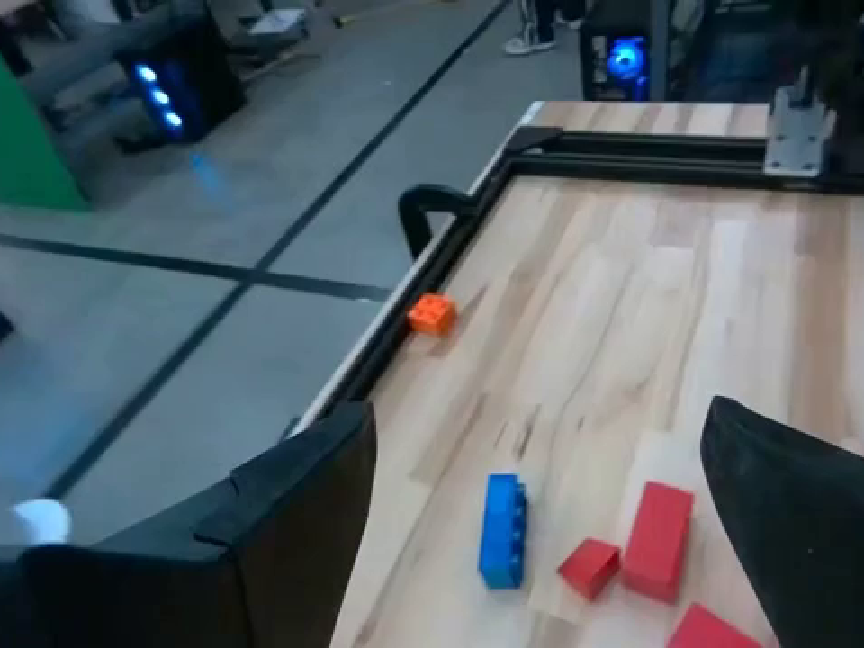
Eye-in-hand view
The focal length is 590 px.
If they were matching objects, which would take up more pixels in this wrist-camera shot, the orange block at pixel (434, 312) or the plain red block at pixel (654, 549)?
The plain red block
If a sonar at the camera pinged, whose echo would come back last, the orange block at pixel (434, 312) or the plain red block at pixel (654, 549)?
The orange block
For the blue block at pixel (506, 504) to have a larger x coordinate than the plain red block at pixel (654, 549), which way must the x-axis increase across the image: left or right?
Left
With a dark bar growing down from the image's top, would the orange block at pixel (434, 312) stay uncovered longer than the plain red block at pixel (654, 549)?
No
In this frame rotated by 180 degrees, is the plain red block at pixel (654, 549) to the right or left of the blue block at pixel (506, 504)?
Left
